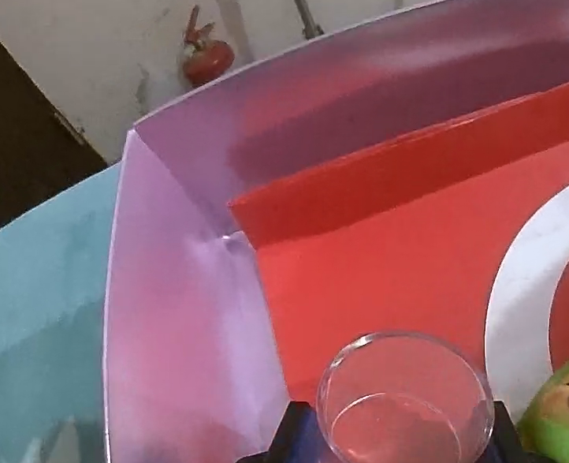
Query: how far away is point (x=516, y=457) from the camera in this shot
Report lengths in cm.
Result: About 7.8cm from the camera.
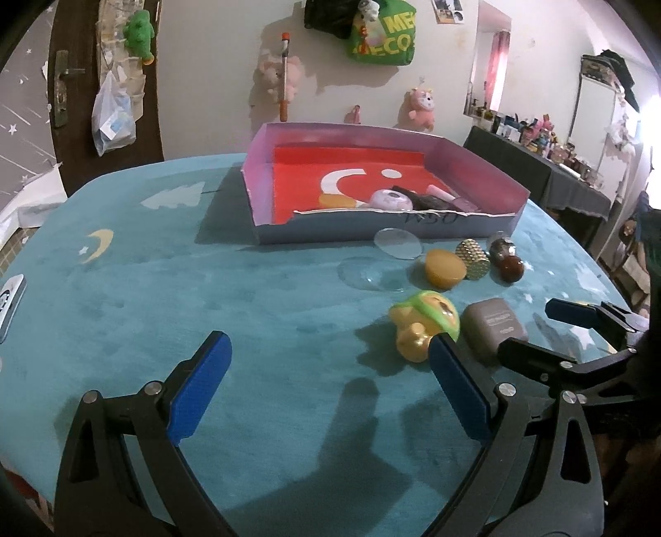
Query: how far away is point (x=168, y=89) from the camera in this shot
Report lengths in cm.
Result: About 88.5cm from the camera.
